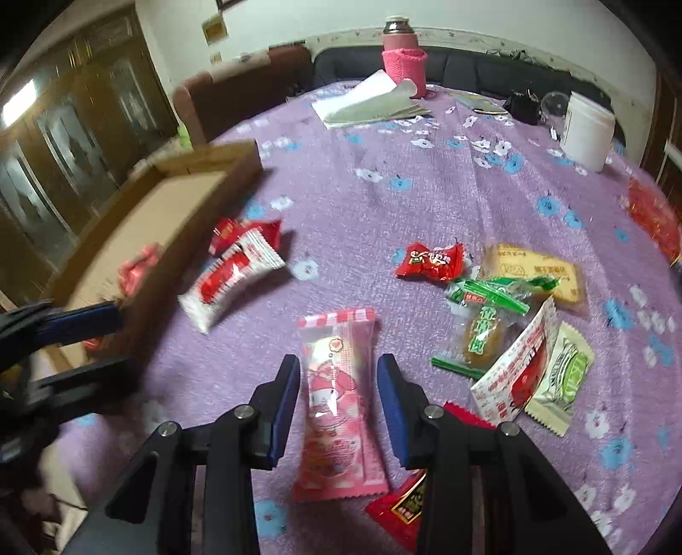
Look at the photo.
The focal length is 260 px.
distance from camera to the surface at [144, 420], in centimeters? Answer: approximately 12.4 centimeters
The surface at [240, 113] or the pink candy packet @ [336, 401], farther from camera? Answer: the surface at [240, 113]
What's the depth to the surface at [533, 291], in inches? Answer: approximately 4.6 inches
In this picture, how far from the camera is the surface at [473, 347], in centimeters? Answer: approximately 10.9 centimeters
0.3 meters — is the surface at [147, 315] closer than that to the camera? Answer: yes
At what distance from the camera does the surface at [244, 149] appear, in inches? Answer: approximately 10.2 inches
